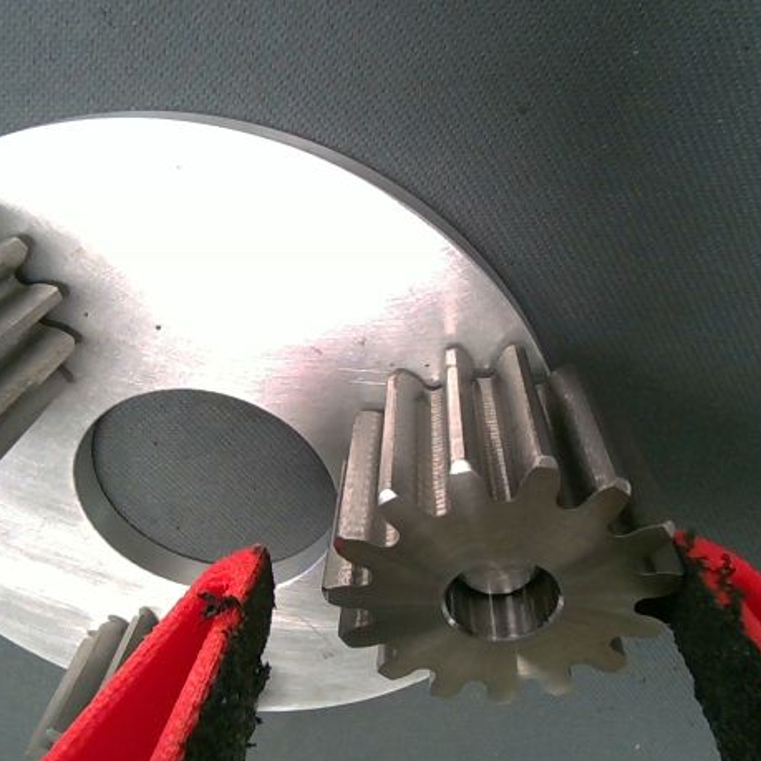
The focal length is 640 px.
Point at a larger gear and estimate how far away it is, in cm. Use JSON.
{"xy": [483, 562], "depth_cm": 8.1}
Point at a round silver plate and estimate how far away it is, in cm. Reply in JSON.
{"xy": [236, 261], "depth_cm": 9.8}
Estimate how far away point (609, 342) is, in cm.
11.3
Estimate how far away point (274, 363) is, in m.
0.107
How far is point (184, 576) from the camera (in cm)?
13.8
